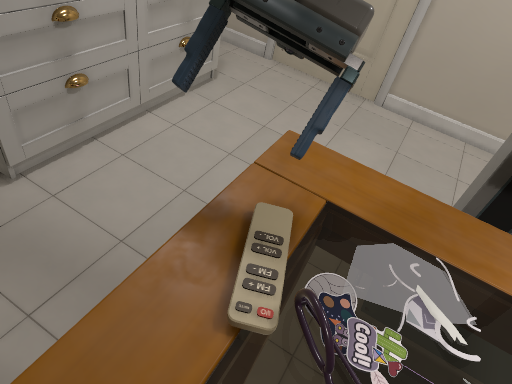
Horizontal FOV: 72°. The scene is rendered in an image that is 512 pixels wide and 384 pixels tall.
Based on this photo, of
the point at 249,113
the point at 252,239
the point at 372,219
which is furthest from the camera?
the point at 249,113

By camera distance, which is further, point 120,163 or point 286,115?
point 286,115

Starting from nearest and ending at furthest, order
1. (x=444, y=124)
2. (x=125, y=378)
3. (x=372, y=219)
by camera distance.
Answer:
(x=125, y=378)
(x=372, y=219)
(x=444, y=124)

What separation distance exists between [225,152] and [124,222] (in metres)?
0.595

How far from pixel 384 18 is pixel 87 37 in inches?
64.08

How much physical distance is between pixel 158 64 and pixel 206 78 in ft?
1.639

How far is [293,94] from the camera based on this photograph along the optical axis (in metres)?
2.223

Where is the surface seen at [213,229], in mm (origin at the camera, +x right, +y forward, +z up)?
(-39, 321, -34)

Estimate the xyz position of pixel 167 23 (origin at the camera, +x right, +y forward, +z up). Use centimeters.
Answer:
(-40.2, 160.9, 76.5)

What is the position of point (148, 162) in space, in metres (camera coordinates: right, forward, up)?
(-0.460, 1.516, 0.126)

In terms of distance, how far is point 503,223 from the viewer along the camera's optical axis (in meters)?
0.914

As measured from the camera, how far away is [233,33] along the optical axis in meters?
2.579

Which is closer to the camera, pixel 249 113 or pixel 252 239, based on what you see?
pixel 252 239

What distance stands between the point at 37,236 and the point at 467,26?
2219 millimetres

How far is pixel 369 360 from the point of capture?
256 millimetres

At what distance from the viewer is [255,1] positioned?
0.942ft

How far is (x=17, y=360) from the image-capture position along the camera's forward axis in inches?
34.97

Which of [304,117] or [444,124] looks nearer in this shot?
[304,117]

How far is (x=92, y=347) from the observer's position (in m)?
0.231

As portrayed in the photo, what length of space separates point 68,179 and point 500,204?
4.652ft

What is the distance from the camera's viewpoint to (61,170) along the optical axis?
4.556 ft

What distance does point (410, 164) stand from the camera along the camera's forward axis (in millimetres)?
1880

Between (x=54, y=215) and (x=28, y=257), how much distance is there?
0.179 metres
